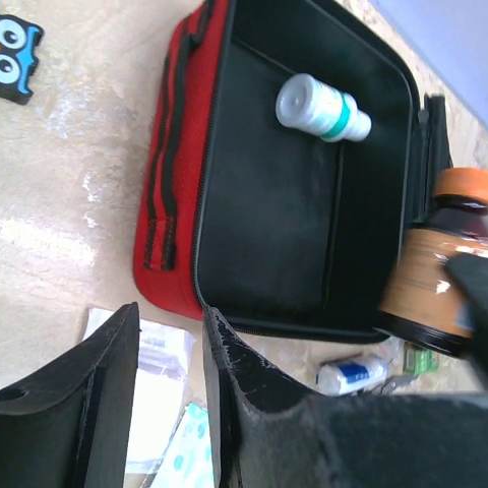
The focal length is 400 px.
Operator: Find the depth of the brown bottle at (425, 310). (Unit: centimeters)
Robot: 20.0 centimeters
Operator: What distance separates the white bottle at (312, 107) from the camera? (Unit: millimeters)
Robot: 342 millimeters
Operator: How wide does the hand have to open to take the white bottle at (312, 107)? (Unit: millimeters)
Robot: 42 millimeters
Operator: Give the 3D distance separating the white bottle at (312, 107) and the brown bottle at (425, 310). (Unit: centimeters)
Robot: 21.0 centimeters
